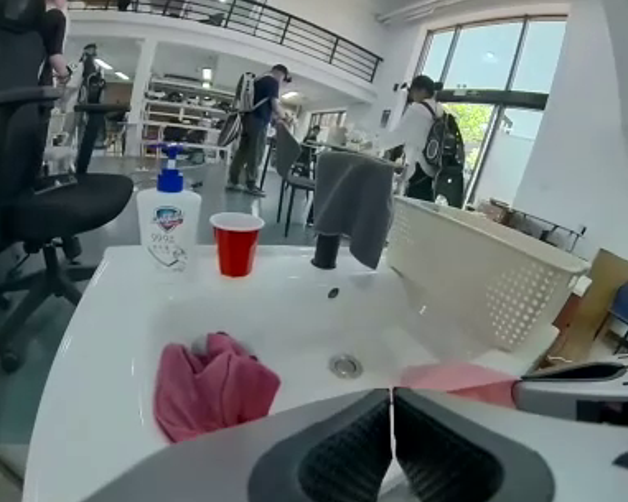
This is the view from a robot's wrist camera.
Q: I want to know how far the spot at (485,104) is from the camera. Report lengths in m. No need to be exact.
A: 3.4 m
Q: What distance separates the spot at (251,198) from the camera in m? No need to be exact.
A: 3.0 m
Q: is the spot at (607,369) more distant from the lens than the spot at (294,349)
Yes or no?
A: No
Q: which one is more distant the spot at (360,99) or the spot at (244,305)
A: The spot at (360,99)
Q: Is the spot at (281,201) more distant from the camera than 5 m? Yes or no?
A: No
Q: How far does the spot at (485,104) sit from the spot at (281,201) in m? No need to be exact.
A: 4.1 m
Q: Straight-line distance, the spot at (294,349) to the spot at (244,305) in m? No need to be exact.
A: 0.1 m
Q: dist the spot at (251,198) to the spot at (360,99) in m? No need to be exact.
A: 4.6 m
